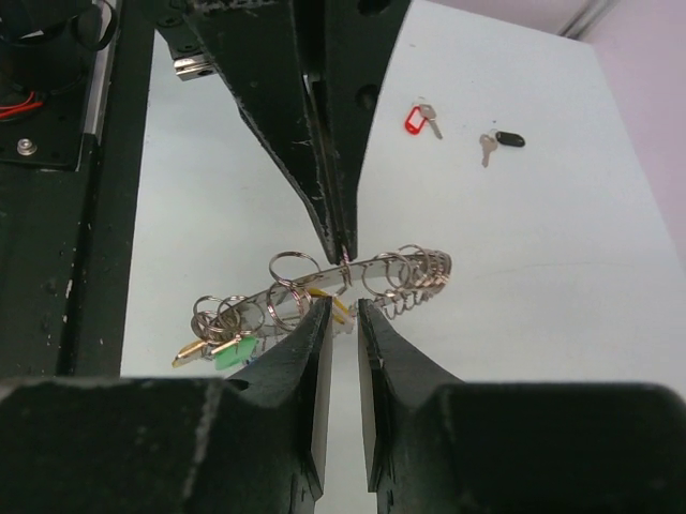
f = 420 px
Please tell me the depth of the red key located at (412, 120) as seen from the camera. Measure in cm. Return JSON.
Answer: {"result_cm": 52.4}
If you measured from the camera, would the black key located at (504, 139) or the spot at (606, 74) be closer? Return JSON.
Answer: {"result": "black key located at (504, 139)"}
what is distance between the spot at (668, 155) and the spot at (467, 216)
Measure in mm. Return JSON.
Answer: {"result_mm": 363}
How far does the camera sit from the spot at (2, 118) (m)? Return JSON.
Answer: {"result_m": 0.361}
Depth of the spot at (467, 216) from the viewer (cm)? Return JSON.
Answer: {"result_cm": 49.7}
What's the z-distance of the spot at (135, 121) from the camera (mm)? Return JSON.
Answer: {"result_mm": 414}
